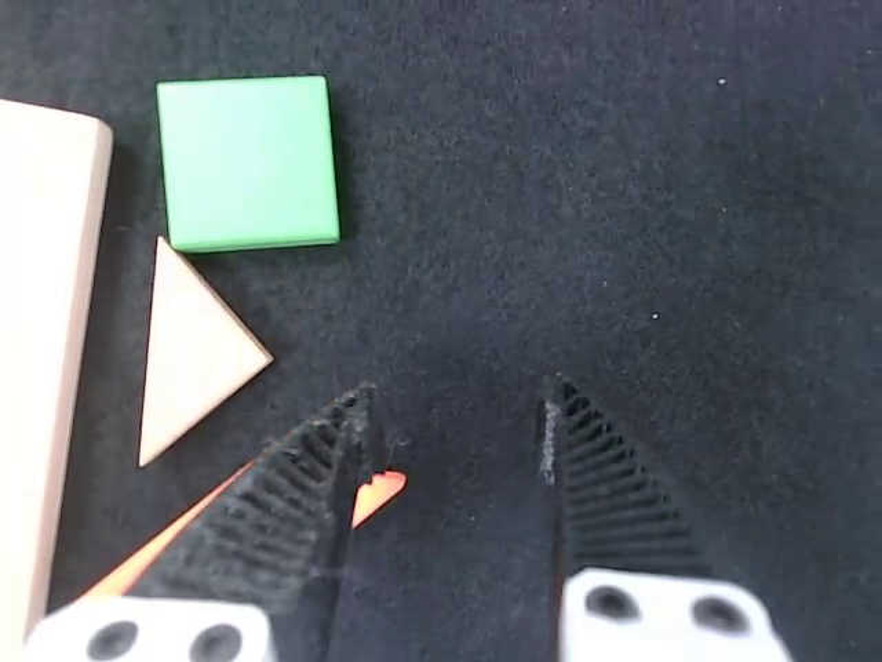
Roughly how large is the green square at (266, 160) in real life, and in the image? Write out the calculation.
Actual span ≈ 3.6 cm
Endpoints: (164, 168), (333, 156)
Apparent span = √((333 − 164)² + (168 − 156)²) = 169 px
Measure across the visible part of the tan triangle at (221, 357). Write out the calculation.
Actual span ≈ 2.5 cm
Endpoints: (147, 351), (270, 361)
Apparent span = √((270 − 147)² + (361 − 351)²) = 123 px
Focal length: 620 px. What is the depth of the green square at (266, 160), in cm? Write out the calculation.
Depth = focal length × actual span / apparent span = 620 × 3.6 / 169 = 13.2 cm
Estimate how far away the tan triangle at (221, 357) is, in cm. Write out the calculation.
Depth = focal length × actual span / apparent span = 620 × 2.5 / 123 = 12.6 cm
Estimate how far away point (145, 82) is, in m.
0.141
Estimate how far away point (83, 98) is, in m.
0.139
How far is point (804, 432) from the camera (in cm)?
16.3
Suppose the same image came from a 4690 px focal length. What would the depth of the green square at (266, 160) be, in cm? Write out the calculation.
Depth = focal length × actual span / apparent span = 4690 × 3.6 / 169 = 99.9 cm
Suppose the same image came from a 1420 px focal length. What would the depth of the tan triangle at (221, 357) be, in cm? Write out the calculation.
Depth = focal length × actual span / apparent span = 1420 × 2.5 / 123 = 28.9 cm
